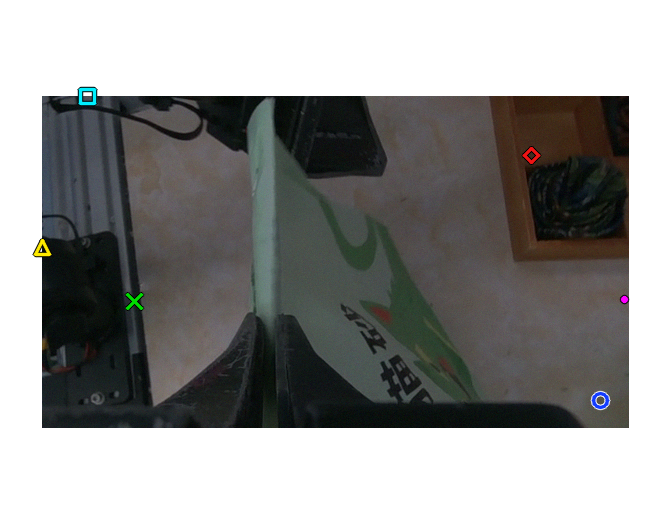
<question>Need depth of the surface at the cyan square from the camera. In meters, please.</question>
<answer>0.577</answer>
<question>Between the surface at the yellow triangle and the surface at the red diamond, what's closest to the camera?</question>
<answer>surface at the yellow triangle</answer>
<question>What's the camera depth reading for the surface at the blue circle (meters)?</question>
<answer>0.457</answer>
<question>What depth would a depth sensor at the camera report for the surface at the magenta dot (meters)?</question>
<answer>0.483</answer>
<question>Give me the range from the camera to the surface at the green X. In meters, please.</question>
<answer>0.498</answer>
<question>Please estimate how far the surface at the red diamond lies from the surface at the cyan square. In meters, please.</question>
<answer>0.561</answer>
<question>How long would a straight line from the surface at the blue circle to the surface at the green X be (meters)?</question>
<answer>0.488</answer>
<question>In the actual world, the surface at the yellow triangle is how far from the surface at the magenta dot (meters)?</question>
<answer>0.557</answer>
